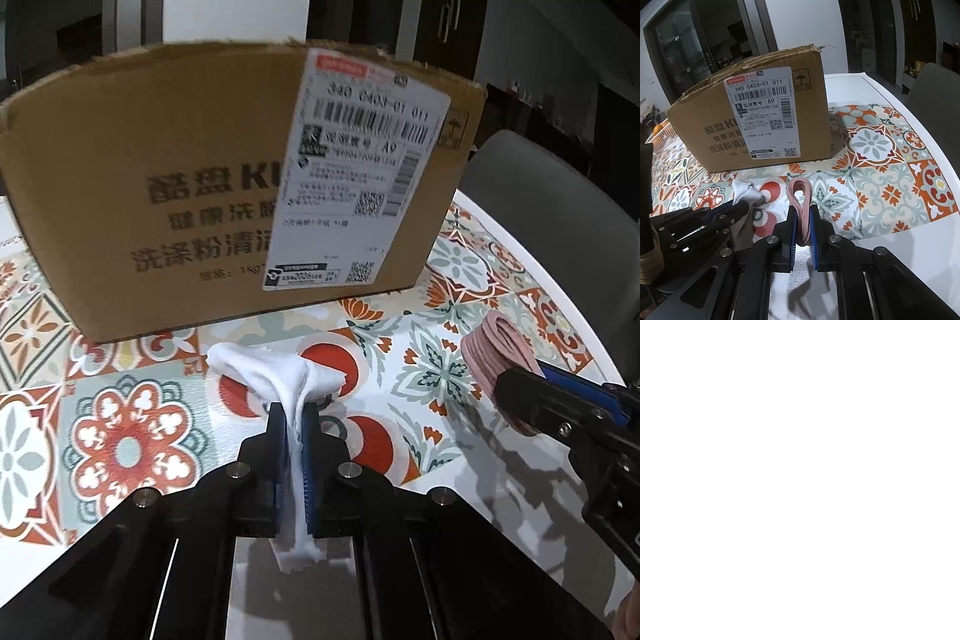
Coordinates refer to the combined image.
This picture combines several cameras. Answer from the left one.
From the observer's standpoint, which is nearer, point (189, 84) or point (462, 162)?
point (189, 84)

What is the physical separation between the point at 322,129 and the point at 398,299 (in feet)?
0.440

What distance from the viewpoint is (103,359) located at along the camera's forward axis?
14.6 cm

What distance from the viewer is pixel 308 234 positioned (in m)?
0.148

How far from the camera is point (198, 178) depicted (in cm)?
10.4

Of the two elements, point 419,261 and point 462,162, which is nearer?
point 462,162

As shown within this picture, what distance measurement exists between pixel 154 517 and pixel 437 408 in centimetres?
14.9

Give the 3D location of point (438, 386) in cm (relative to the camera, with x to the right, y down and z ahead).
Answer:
(7.1, 3.9, 16.8)

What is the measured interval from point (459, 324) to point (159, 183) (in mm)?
204

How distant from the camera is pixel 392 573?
0.043 m

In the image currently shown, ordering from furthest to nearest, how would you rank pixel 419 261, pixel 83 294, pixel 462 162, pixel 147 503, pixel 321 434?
pixel 419 261, pixel 462 162, pixel 83 294, pixel 321 434, pixel 147 503

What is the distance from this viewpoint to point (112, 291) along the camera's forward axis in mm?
126

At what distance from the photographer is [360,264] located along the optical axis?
17.9 centimetres

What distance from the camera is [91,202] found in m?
0.090

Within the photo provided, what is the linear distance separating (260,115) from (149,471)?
16.1 cm

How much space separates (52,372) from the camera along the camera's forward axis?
0.432ft

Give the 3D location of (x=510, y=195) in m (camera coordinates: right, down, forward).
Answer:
(0.304, -0.196, 0.379)
